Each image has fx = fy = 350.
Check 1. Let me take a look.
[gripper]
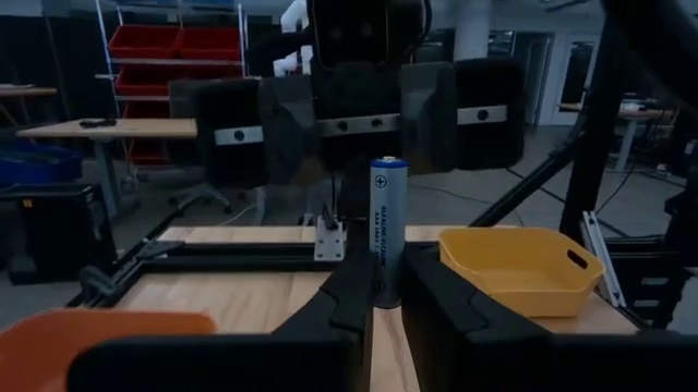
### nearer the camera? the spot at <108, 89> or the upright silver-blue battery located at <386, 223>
upright silver-blue battery located at <386, 223>

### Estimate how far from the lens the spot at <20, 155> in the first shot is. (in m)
2.673

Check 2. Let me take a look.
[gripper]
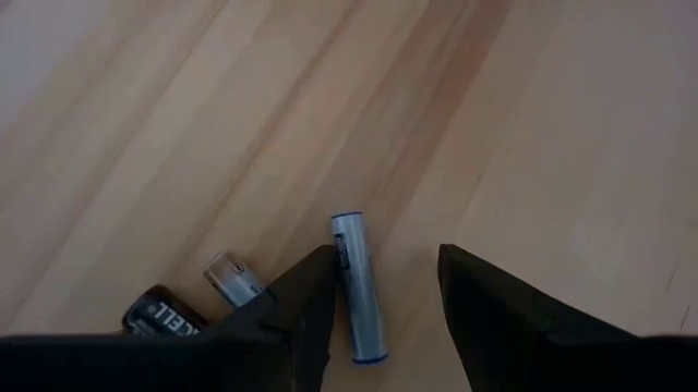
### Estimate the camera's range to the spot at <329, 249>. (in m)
0.102

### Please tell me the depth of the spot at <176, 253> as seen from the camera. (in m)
0.102

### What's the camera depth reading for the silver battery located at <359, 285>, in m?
0.101

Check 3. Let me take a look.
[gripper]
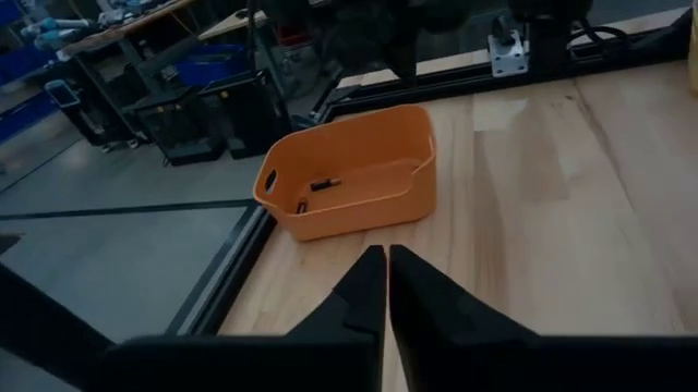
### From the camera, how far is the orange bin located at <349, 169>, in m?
0.473

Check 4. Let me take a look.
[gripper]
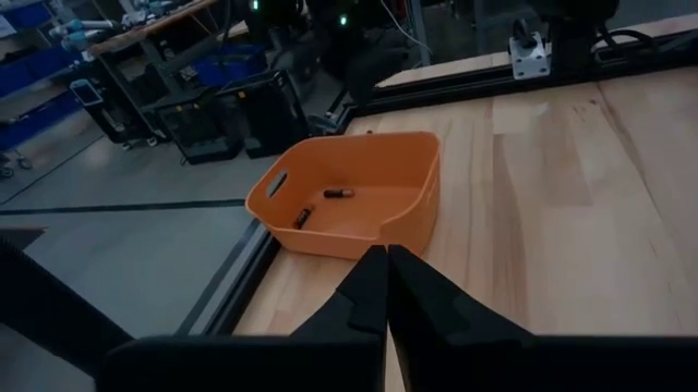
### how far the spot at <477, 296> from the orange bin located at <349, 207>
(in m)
0.201

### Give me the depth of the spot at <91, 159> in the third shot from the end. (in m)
0.104

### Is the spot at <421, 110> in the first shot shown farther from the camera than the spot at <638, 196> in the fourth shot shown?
No

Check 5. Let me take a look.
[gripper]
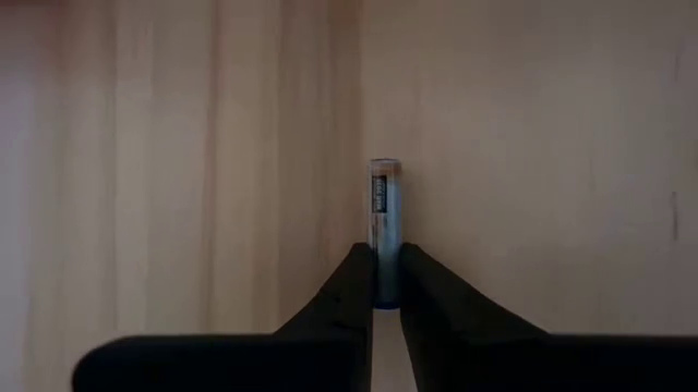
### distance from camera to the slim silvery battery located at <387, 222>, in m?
0.097

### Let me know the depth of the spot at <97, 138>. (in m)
0.114

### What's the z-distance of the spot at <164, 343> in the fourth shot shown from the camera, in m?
0.035

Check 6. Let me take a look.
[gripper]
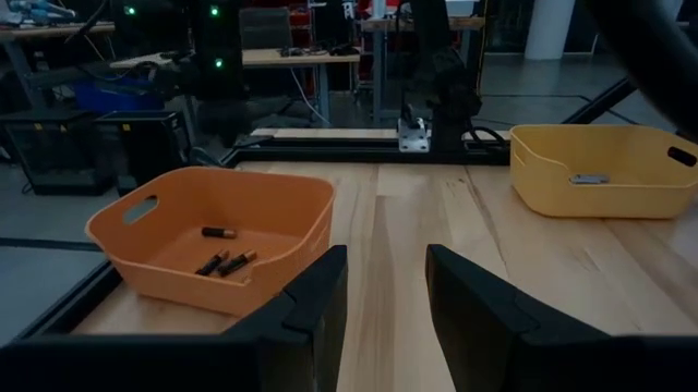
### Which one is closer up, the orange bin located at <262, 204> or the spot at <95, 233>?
spot at <95, 233>

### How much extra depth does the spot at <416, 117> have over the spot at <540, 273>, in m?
0.369

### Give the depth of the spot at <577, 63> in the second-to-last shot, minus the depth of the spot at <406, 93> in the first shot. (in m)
-0.079

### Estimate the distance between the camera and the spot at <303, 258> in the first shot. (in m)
0.602

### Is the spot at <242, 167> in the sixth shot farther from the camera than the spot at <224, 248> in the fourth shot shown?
No

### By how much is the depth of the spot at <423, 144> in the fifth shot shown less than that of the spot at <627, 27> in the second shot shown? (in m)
0.029

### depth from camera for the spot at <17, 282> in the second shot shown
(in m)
0.096

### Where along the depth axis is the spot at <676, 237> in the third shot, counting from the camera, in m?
0.287

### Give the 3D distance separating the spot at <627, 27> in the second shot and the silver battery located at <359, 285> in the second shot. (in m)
0.141

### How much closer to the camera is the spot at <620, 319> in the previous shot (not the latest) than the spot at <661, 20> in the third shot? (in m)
0.439

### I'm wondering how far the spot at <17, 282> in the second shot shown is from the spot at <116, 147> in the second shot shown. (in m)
0.045

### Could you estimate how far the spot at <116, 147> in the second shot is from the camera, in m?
0.105

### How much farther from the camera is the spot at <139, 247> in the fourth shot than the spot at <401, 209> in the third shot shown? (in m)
1.832

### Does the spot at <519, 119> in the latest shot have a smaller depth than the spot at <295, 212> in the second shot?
No

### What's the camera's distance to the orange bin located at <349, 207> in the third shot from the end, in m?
0.457

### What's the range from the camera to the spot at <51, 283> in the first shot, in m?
2.016

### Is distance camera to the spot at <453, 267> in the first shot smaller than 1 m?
Yes

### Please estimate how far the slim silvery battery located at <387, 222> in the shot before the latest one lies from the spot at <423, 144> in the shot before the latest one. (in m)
0.027

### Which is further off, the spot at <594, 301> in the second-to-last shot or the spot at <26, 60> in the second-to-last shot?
spot at <26, 60> in the second-to-last shot

